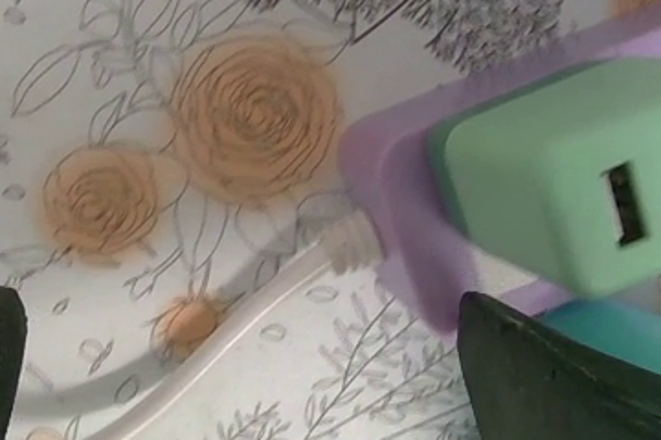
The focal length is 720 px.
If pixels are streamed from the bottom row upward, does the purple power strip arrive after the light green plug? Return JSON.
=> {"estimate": "no"}
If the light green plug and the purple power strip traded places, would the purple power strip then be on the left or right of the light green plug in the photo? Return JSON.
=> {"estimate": "right"}
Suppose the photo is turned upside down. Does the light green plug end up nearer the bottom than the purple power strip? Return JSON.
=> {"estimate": "yes"}
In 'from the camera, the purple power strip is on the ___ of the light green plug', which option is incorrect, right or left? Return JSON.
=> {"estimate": "right"}
